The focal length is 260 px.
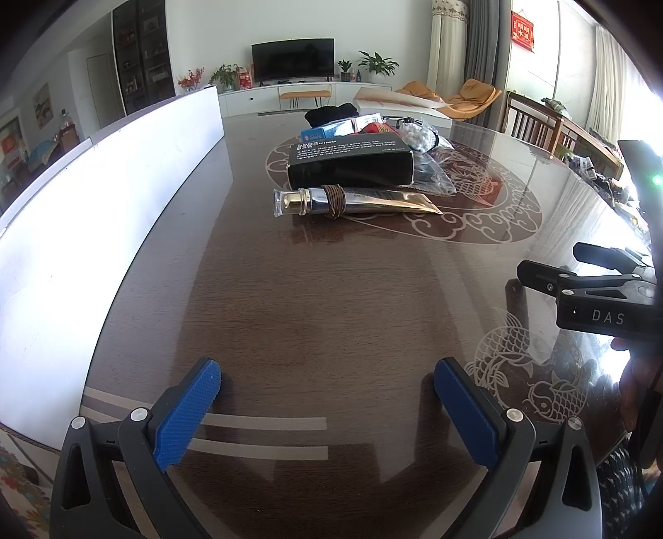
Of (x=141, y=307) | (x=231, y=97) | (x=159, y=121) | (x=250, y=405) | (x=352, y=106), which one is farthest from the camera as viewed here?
(x=231, y=97)

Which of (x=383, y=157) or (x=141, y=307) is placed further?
(x=383, y=157)

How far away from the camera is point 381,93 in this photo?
0.437 m

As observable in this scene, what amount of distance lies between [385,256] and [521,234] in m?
0.151

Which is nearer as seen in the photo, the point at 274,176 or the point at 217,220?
the point at 217,220

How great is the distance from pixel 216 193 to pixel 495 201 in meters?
0.294

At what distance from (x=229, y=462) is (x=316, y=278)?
4.36 inches

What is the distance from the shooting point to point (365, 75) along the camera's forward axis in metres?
2.063

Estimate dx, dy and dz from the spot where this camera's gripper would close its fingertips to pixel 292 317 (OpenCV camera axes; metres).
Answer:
(-0.017, -0.018, 0.004)

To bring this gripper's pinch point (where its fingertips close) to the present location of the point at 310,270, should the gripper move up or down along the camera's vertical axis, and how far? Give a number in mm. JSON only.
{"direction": "up", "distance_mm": 44}

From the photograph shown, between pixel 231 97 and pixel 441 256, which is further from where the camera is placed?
pixel 231 97

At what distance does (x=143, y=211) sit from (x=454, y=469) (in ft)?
0.924

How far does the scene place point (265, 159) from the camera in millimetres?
279

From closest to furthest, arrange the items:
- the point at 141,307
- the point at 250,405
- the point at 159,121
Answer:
1. the point at 250,405
2. the point at 141,307
3. the point at 159,121

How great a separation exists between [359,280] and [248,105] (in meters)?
2.914

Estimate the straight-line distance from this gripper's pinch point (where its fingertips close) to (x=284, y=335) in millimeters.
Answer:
22

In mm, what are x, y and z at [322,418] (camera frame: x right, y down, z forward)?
(-1, 58, 100)

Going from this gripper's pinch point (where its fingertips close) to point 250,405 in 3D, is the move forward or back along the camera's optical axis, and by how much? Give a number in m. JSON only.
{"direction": "back", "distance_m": 0.027}

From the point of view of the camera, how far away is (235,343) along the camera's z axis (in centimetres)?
12.4

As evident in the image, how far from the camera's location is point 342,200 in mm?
168

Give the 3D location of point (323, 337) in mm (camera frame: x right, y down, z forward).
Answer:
(0, 26, 127)

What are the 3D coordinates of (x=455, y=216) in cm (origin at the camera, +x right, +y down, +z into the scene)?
(11.4, -6.1, 19.7)

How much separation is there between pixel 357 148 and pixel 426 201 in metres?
0.075

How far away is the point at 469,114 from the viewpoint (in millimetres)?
1541

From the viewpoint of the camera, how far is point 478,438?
0.202 feet

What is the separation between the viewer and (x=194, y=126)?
0.256 metres

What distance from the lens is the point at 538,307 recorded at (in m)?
0.132
